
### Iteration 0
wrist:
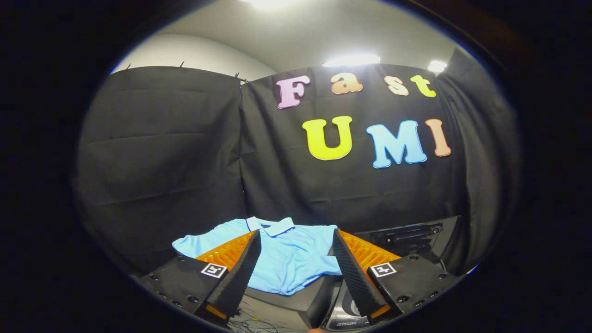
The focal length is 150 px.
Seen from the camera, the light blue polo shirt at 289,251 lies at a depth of 0.27m.
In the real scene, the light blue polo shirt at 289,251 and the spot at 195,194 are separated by 0.71m, point to point.
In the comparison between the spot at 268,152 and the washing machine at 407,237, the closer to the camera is the washing machine at 407,237.
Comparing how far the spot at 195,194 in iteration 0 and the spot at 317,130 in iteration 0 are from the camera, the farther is the spot at 317,130 in iteration 0.

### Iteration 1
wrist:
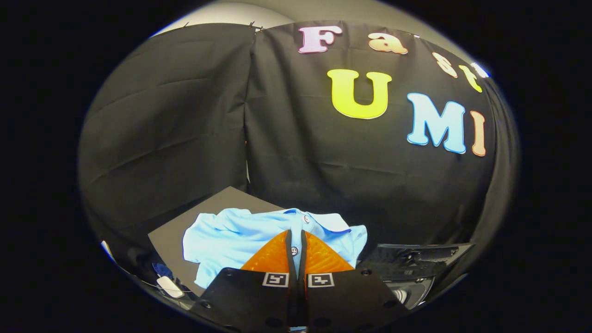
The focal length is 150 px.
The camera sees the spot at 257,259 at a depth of 0.09m.
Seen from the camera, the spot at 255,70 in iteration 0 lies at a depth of 1.43m.
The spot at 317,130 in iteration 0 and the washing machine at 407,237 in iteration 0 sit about 0.88m from each other.
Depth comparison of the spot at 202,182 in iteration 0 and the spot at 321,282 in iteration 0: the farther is the spot at 202,182 in iteration 0.
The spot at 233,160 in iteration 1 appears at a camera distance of 0.82m.
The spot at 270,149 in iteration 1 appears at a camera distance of 0.87m.
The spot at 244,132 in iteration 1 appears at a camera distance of 0.82m.
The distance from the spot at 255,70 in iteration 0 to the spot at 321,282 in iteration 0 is 2.18m.
